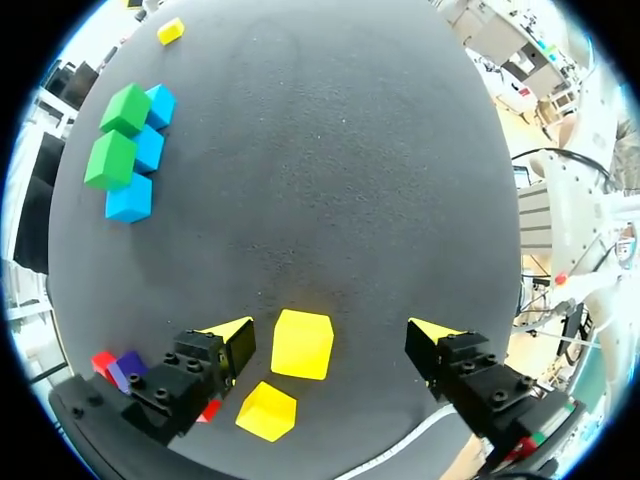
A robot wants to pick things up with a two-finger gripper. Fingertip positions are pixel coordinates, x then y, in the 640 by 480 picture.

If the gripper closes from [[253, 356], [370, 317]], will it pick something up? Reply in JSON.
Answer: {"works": false, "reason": "blocked"}

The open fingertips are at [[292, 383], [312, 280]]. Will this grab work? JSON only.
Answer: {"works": true}

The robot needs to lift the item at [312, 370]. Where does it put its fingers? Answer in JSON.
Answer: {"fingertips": [[285, 382], [322, 282]]}

